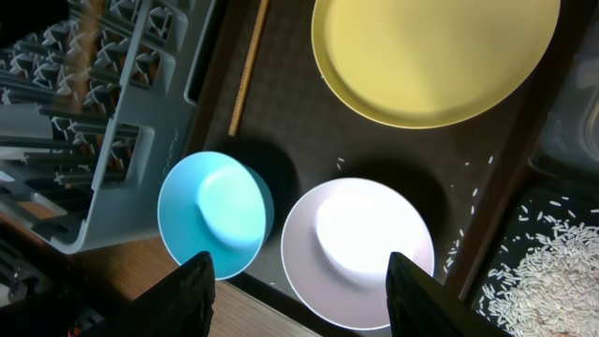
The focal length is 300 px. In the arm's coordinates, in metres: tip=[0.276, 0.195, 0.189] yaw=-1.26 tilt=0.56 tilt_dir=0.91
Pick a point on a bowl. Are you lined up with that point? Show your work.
Bowl: at (352, 223)
Where the gripper would land: (366, 212)
Offset right in the picture ~ -0.013 m
Offset up in the picture ~ -0.010 m
Picture right, in the arm's axes = (cos(yaw), sin(yaw)) = (cos(-1.26), sin(-1.26)) = (0.306, -0.952)
Picture up, in the arm's axes = (-sin(yaw), cos(yaw)) = (0.952, 0.306)
Move = offset right * picture right + offset up * picture up = -0.013 * (0.306, -0.952) + (-0.010) * (0.952, 0.306) = (-0.013, 0.009) m
Goal = tip + move = (0.276, 0.195) + (-0.013, 0.009) = (0.263, 0.204) m
Distance to move = sqrt((-0.013)**2 + 0.009**2) = 0.016 m
Lined up (within 0.02 m)? 0.016 < 0.02, so yes
